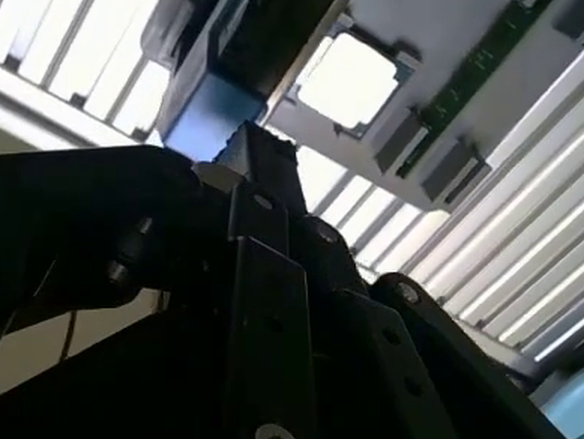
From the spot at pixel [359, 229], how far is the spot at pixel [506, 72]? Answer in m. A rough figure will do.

0.13

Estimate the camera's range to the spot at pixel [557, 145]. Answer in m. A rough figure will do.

0.36

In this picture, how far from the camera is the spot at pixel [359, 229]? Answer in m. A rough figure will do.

0.39

